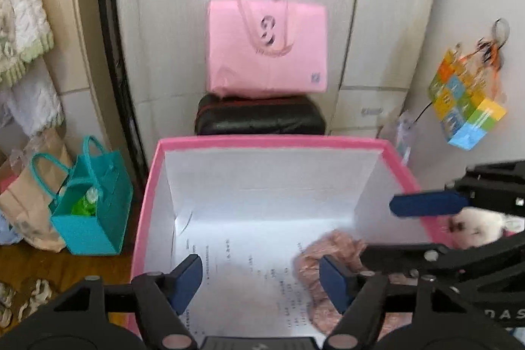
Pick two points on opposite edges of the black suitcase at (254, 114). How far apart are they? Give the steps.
Real span ≈ 34.0 cm
Edge pixels: (197, 114), (320, 114)
Span in the image = 320 − 197 = 123 px
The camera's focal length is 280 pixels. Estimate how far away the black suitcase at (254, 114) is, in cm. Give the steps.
Distance from the camera = focal length × real span / span in the image = 280 × 34.0 / 123 = 77.4 cm
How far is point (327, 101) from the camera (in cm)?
96.0
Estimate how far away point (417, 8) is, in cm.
72.7
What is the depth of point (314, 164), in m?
0.248
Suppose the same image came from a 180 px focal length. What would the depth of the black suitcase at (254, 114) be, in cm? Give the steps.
Distance from the camera = focal length × real span / span in the image = 180 × 34.0 / 123 = 49.8 cm
